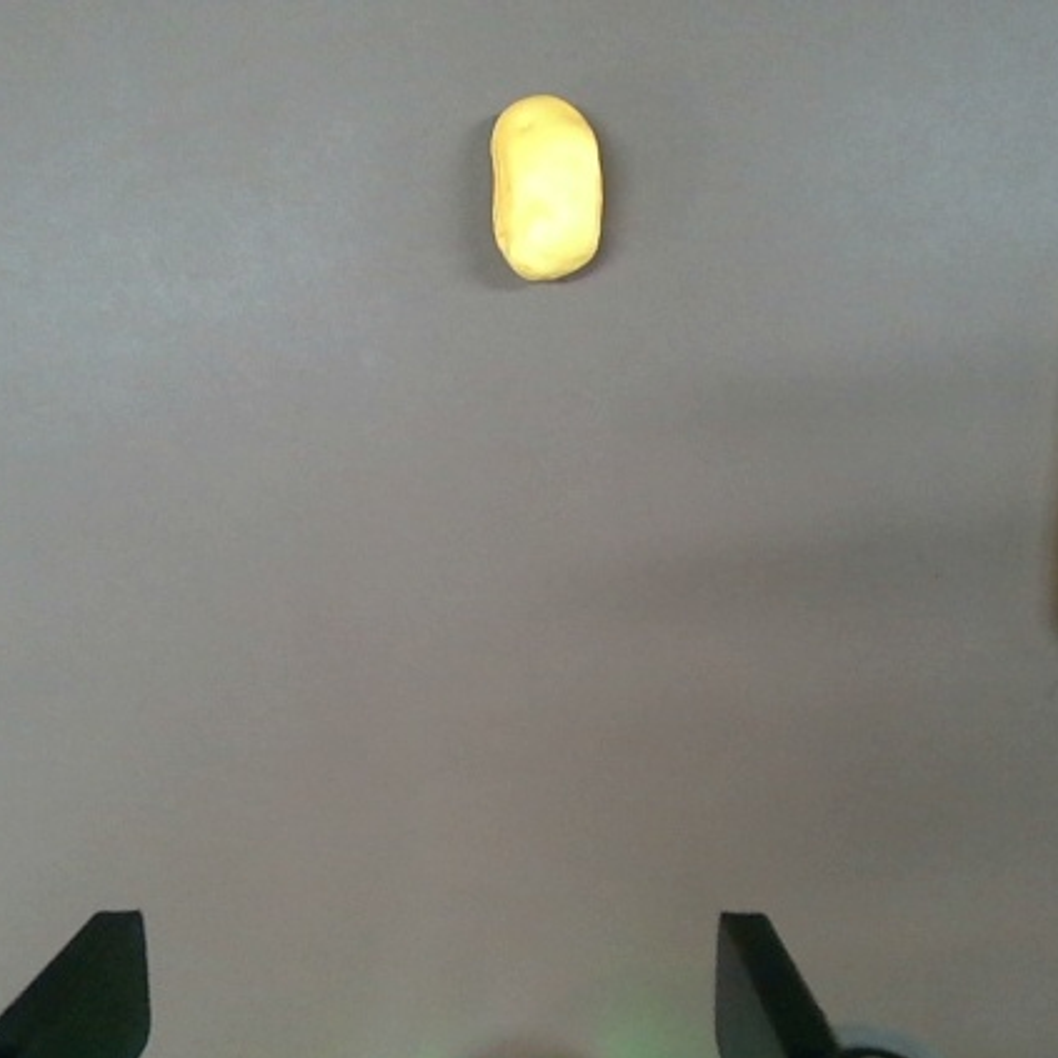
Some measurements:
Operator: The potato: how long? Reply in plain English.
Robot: From one end to the other, the potato is roughly 9.2 cm.
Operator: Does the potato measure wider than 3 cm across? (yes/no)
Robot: Yes.
